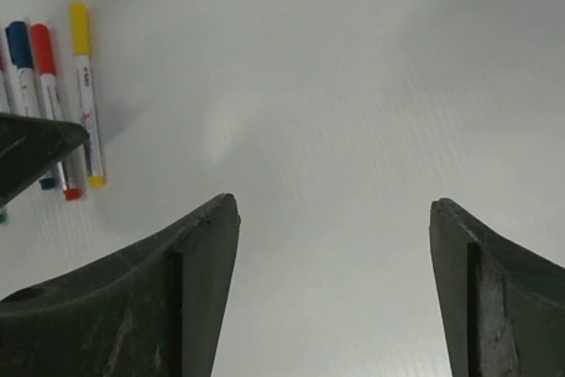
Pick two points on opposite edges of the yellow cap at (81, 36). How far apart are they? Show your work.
Physical size ≈ 4.1 cm
Endpoints: (77, 2), (84, 55)
Size in pixels = √((84 − 77)² + (55 − 2)²) = 53 px
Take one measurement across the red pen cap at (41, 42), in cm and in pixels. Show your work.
Physical size ≈ 4.1 cm
Endpoints: (38, 23), (46, 73)
Size in pixels = √((46 − 38)² + (73 − 23)²) = 51 px
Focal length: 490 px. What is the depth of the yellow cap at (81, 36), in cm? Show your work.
Distance from the camera = focal length × physical size / size in pixels = 490 × 4.1 / 53 = 37.9 cm
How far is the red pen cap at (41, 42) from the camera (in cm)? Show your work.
Distance from the camera = focal length × physical size / size in pixels = 490 × 4.1 / 51 = 39.4 cm
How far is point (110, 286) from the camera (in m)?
0.080
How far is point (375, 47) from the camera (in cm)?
28.9
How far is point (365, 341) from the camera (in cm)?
28.3
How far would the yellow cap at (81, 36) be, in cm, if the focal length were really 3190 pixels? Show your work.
Distance from the camera = focal length × physical size / size in pixels = 3190 × 4.1 / 53 = 246.8 cm
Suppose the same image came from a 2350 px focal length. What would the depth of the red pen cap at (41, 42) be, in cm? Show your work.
Distance from the camera = focal length × physical size / size in pixels = 2350 × 4.1 / 51 = 188.9 cm
